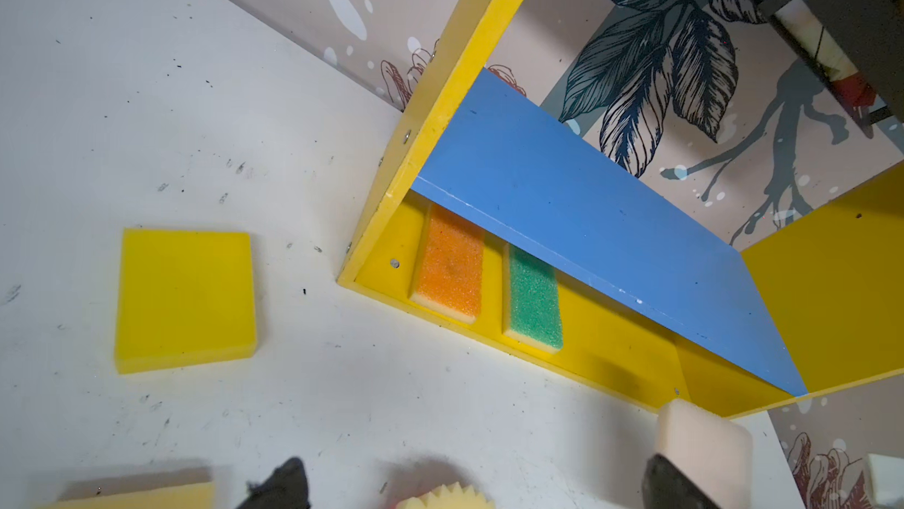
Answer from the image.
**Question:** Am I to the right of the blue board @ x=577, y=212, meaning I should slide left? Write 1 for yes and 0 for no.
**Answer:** 0

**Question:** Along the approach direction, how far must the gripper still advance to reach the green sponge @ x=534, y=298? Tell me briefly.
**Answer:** 29.4 cm from the fingertips.

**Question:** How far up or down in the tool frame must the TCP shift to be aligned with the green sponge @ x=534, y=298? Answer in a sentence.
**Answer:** It's 13.4 cm down.

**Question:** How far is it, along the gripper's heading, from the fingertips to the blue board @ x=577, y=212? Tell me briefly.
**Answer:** Something like 25.3 cm.

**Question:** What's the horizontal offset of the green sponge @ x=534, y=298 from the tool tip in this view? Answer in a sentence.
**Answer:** My estimate is 7.3 cm to the right.

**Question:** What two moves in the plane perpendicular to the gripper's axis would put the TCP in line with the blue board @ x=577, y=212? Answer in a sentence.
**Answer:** The gripper should go 9.7 cm to the right and 2.5 cm down.

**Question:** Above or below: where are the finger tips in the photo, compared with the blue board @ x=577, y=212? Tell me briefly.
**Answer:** The finger tips appear below the blue board @ x=577, y=212 in the photo.

